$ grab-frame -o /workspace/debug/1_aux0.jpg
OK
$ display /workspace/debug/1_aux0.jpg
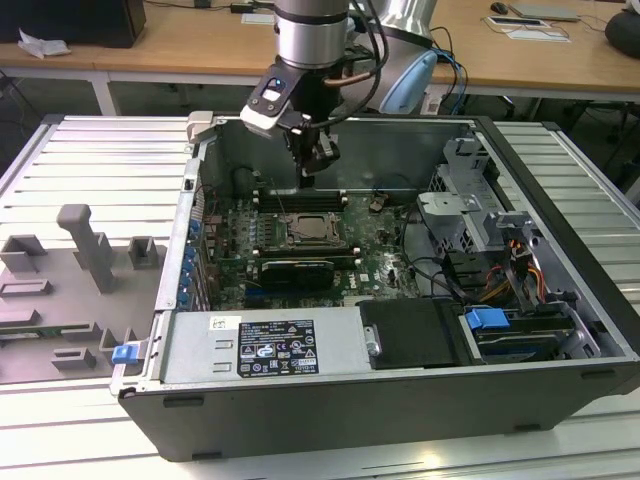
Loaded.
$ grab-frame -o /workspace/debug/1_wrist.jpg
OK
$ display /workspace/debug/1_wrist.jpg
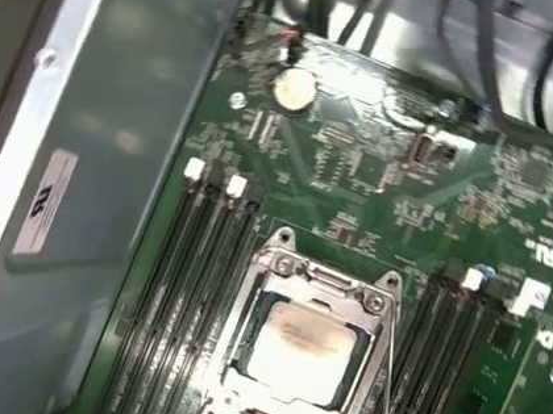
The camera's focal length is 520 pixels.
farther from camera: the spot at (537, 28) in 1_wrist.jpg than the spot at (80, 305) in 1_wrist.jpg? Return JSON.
{"result": true}
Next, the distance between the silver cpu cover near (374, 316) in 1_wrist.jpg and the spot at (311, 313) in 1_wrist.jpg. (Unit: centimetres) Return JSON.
{"result_cm": 3.0}
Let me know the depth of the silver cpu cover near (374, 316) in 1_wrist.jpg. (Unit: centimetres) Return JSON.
{"result_cm": 24.3}
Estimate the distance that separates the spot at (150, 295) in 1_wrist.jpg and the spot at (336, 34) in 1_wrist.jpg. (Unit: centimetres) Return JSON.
{"result_cm": 16.1}
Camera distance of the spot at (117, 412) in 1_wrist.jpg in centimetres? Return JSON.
{"result_cm": 24.2}
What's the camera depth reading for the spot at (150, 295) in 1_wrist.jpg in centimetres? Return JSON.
{"result_cm": 24.7}
